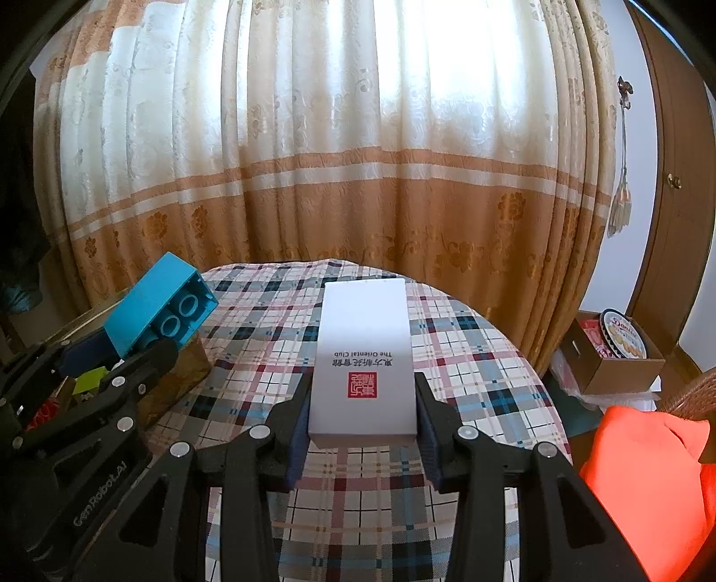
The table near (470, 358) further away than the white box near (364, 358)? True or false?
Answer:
True.
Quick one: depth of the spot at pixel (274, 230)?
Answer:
Around 586 millimetres.
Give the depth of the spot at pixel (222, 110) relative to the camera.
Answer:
Around 433 millimetres.
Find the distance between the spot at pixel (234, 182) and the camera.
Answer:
Around 524 millimetres.
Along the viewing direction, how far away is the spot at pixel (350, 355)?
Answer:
Around 109 millimetres.
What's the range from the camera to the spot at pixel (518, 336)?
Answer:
Around 669 millimetres.
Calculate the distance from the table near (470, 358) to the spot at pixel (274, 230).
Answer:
Around 511 millimetres.
